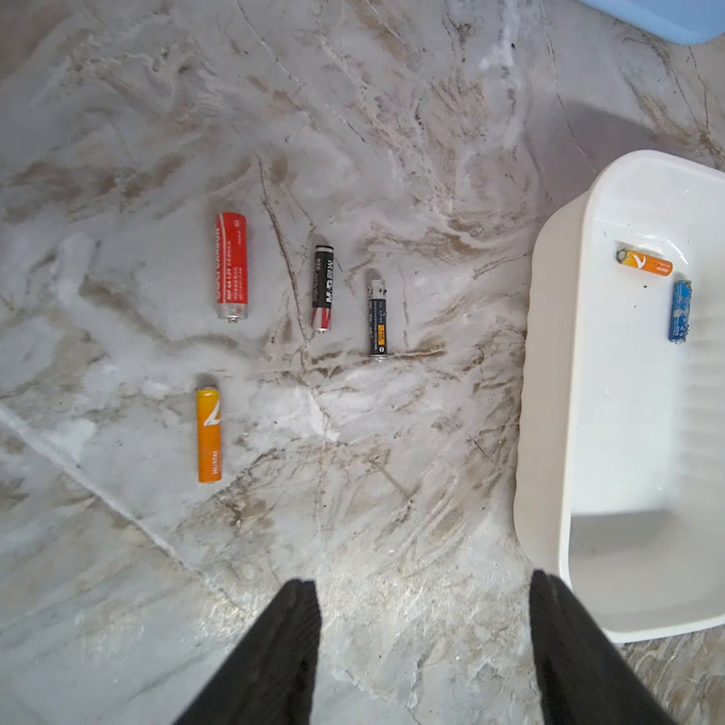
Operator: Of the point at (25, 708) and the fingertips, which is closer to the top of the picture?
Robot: the fingertips
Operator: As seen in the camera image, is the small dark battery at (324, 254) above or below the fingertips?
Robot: above
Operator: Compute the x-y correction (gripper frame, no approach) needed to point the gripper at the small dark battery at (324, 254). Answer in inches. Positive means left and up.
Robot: (2.1, 1.1)
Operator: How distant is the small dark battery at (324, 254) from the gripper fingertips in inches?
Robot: 6.9
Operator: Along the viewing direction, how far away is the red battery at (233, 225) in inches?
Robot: 8.3
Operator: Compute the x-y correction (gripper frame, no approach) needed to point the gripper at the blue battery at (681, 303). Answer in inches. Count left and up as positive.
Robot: (-7.2, -0.9)
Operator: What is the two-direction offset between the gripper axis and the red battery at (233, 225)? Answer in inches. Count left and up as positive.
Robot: (3.7, 1.8)
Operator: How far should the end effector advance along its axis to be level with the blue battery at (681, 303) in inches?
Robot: 9.0
